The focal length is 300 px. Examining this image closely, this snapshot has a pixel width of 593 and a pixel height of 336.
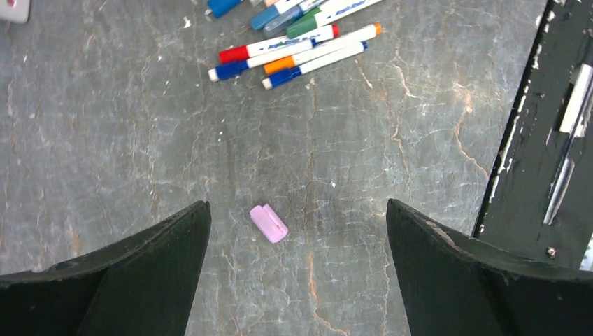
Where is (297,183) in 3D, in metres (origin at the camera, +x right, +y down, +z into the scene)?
(-0.004, 0.016, 0.326)

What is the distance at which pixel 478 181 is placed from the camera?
321 millimetres

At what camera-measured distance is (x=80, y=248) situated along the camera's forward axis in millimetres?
340

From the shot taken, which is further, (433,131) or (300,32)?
(433,131)

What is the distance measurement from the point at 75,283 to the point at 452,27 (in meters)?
0.356

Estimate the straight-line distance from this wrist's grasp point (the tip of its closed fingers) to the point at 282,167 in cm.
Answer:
17.7

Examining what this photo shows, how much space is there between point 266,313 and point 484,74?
350mm

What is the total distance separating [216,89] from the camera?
31.7 cm

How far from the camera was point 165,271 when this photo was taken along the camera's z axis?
9.9 centimetres

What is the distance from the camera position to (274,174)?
326mm

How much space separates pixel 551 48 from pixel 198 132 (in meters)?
0.372

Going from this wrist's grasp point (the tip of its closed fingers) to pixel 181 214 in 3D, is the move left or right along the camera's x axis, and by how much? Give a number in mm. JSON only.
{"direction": "left", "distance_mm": 46}

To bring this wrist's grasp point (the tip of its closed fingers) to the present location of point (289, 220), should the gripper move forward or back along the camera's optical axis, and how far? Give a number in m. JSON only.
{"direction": "forward", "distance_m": 0.182}

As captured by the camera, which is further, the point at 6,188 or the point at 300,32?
the point at 6,188

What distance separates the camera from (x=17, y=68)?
320 mm

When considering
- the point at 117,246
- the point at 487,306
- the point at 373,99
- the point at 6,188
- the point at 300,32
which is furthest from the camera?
the point at 6,188

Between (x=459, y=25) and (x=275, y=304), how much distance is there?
35.7 cm

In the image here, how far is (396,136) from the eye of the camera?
1.042ft

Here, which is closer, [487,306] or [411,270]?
[487,306]

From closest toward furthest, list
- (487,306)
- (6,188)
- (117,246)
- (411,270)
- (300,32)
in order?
(487,306)
(117,246)
(411,270)
(300,32)
(6,188)

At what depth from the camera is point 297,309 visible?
34.2 cm

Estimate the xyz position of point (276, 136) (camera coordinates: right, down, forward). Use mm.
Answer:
(-26, -35, 321)

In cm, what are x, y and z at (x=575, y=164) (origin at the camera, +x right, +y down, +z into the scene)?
(28.7, -0.4, 31.3)

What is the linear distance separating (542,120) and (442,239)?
12.13 inches

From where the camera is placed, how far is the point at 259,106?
31.8cm

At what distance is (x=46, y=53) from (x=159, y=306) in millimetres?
356

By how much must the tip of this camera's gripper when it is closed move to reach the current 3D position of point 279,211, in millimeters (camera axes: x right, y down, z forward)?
(-22, 28, 181)
